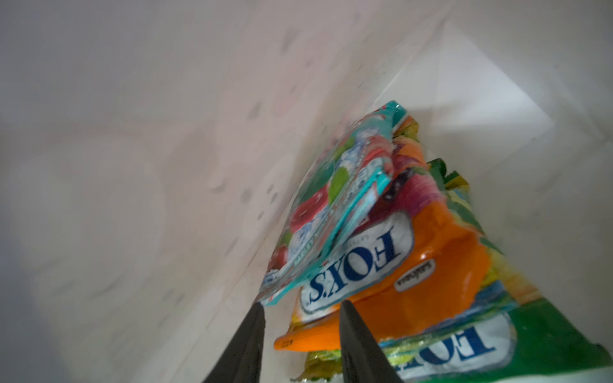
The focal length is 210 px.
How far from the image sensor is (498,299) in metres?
0.086

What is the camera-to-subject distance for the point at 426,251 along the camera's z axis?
0.344 feet

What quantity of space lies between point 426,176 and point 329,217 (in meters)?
0.062

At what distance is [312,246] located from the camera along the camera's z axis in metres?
0.141

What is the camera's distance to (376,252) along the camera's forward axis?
129 mm

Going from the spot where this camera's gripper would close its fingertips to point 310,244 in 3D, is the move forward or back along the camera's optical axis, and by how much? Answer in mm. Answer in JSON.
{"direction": "forward", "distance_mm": 50}

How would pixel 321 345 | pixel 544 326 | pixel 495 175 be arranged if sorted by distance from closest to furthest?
pixel 544 326, pixel 321 345, pixel 495 175

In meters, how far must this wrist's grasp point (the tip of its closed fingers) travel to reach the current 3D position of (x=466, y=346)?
0.090

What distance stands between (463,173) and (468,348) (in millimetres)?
138

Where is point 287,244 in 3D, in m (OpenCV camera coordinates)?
(-0.011, 0.039, 0.165)

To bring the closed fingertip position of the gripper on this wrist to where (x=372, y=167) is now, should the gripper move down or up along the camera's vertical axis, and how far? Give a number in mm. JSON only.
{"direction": "up", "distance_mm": 61}

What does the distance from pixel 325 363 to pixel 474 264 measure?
10.8 cm

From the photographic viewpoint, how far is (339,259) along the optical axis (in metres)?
0.149

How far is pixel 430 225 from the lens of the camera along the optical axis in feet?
0.351

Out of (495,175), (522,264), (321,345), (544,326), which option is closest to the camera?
(544,326)

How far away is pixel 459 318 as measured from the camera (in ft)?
0.300

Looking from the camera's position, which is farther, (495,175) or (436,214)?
(495,175)

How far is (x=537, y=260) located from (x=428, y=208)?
0.359 ft

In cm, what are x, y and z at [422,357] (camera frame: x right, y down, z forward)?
(6.9, 8.9, 12.2)

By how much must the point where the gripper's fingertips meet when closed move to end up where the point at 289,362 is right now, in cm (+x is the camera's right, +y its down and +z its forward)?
(-0.8, 6.5, 5.9)

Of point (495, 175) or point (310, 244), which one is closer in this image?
point (310, 244)

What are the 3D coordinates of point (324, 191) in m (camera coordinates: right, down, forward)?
(0.016, 0.001, 0.152)

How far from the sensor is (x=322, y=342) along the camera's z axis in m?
0.128

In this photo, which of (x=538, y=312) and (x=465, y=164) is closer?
(x=538, y=312)

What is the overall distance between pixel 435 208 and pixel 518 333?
6.2cm

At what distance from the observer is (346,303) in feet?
0.292
